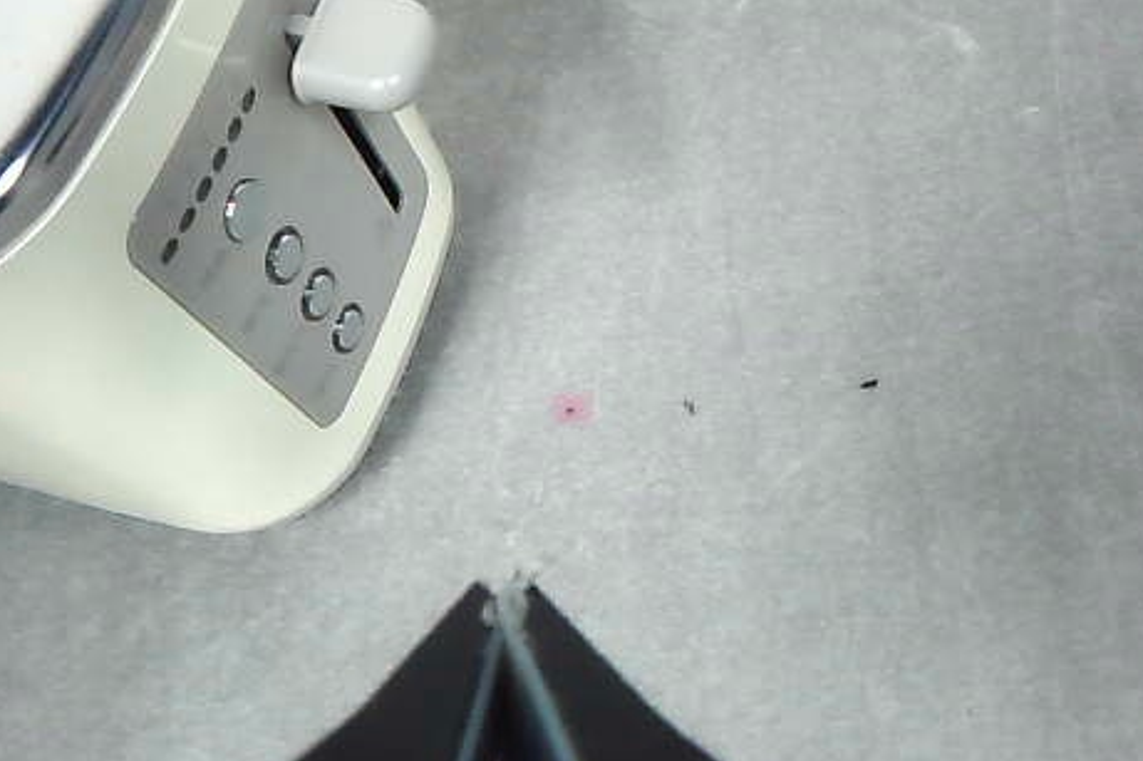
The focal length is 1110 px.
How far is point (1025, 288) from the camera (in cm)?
33.0
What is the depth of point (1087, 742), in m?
0.284
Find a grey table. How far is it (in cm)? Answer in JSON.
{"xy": [903, 244], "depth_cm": 34.3}
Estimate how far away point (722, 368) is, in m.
0.342
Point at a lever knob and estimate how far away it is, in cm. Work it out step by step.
Pixel: (363, 48)
Endpoints: (299, 42), (429, 59)
Size in pixels = √((429 − 299)² + (59 − 42)²) = 131 px
True size ≈ 2.9 cm
Distance = focal length × true size ÷ size in pixels = 1110 × 2.9 ÷ 131 = 24.6 cm
